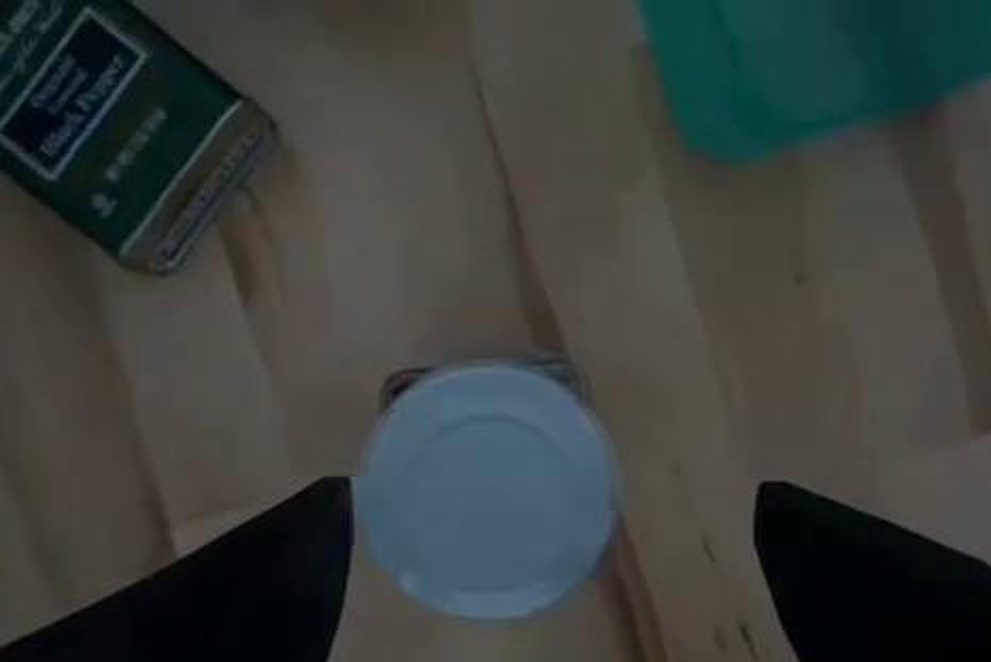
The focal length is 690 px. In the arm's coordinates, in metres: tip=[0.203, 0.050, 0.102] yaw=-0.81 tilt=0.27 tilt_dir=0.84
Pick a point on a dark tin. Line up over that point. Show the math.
Dark tin: at (79, 118)
Spot straight below the gripper: (563, 490)
Error right in the image ≈ -0.126 m
Error up in the image ≈ 0.084 m
Image right, in the arm's axes = (cos(yaw), sin(yaw)) = (cos(-0.81), sin(-0.81)) = (0.689, -0.724)
Image up, in the arm's axes = (-sin(yaw), cos(yaw)) = (0.724, 0.689)
Move = error right × image right + error up × image up = -0.126 × (0.689, -0.724) + 0.084 × (0.724, 0.689) = (-0.026, 0.149) m
Target = tip + move = (0.203, 0.050) + (-0.026, 0.149) = (0.177, 0.199) m
Distance to move = √((-0.026)² + 0.149²) = 0.151 m
Lined up to begin with (within 0.02 m)? 0.151 ≥ 0.02, so no
